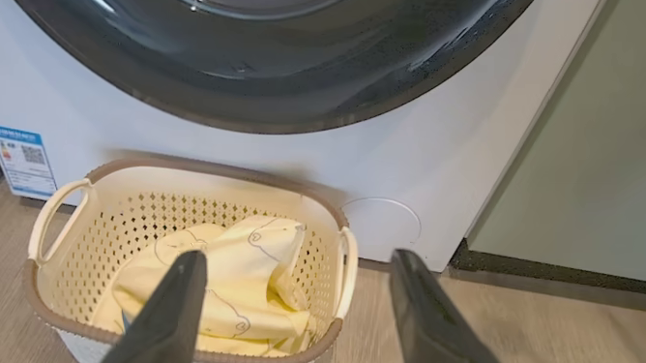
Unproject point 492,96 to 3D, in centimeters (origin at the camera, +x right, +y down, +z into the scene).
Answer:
(16.1, -8.1, 46.4)

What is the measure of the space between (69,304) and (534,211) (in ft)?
1.69

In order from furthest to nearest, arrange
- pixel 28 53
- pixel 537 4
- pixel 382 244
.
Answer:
pixel 382 244 > pixel 28 53 > pixel 537 4

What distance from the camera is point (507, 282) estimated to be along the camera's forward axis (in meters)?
0.70

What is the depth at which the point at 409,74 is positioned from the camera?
0.41 meters

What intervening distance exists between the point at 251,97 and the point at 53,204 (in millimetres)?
218

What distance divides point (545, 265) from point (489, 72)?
0.33m

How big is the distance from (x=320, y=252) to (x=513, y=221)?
0.770ft

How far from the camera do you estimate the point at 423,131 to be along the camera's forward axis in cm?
49.9

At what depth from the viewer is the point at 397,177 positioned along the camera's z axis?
1.789 feet

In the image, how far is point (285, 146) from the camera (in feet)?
1.74

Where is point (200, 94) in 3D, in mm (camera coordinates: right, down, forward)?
(-115, -81, 443)

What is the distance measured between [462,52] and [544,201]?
0.815ft

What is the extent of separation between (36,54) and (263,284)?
1.089ft

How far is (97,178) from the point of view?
510 millimetres

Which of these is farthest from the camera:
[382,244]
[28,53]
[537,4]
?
[382,244]

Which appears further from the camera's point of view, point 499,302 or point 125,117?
point 499,302

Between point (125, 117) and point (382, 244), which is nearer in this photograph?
point (125, 117)

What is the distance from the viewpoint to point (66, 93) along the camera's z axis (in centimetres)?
50.4

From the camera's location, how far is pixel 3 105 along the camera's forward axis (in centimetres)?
52.3

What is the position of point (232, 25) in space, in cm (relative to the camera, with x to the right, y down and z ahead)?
(-8.0, -13.6, 41.7)

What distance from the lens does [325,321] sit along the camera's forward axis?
440 mm

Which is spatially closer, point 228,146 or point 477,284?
point 228,146
